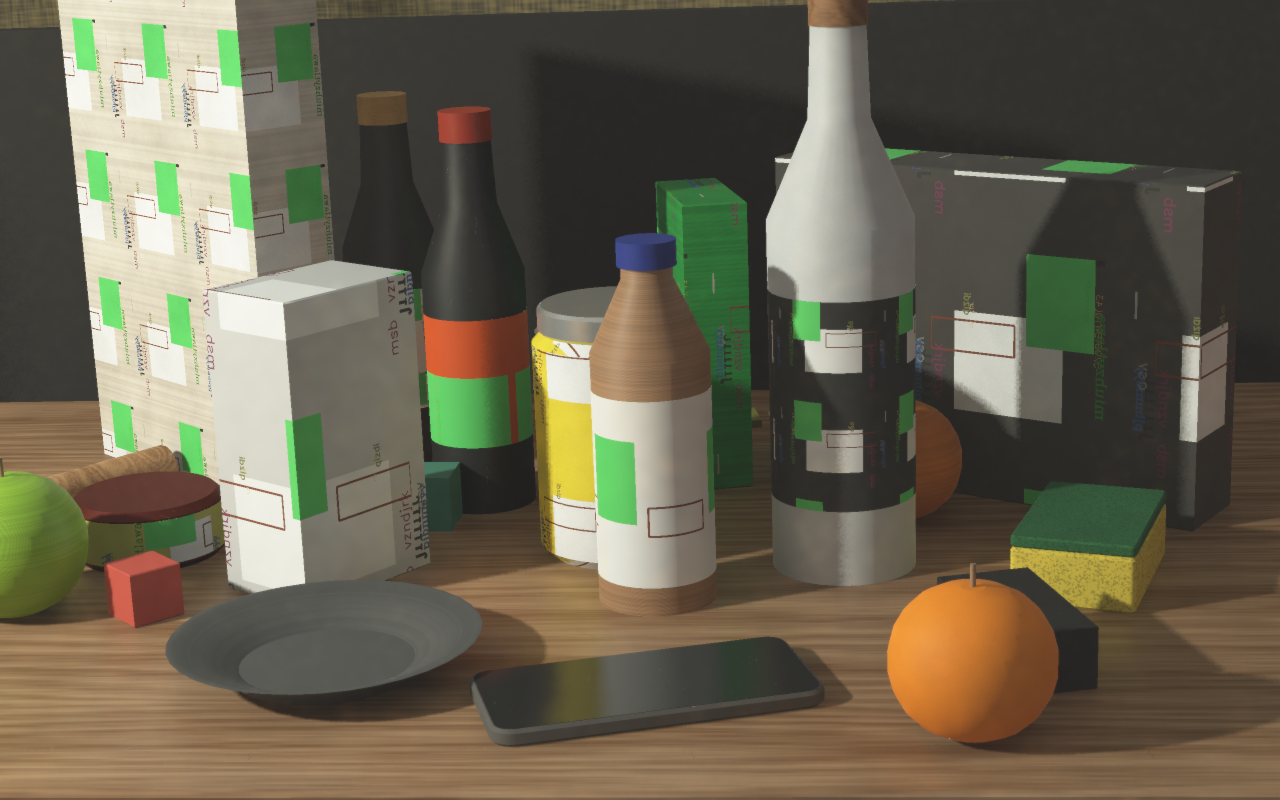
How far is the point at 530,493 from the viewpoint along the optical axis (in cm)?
127.5

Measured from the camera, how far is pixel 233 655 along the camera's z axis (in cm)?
104.0

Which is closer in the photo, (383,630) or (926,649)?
(926,649)

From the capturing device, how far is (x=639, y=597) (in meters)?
1.087

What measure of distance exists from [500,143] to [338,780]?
79.0 centimetres

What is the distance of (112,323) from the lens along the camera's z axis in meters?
1.367

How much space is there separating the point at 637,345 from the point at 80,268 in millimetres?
752

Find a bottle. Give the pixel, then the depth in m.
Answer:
(477, 327), 1.231 m

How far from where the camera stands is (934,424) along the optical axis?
1.197 meters

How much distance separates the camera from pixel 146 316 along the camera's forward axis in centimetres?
133.4

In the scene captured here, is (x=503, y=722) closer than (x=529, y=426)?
Yes

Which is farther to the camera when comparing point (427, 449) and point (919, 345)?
point (427, 449)

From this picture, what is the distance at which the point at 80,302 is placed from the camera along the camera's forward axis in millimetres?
1677

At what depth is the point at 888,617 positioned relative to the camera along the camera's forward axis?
1.076 metres

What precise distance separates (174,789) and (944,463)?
18.77 inches

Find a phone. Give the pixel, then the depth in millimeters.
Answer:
[642, 691], 974 millimeters

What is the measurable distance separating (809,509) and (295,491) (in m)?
0.263

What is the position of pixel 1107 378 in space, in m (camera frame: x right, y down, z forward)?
(0.257, -0.012, 1.193)

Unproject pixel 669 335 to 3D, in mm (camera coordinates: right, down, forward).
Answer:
(14, -32, 1059)
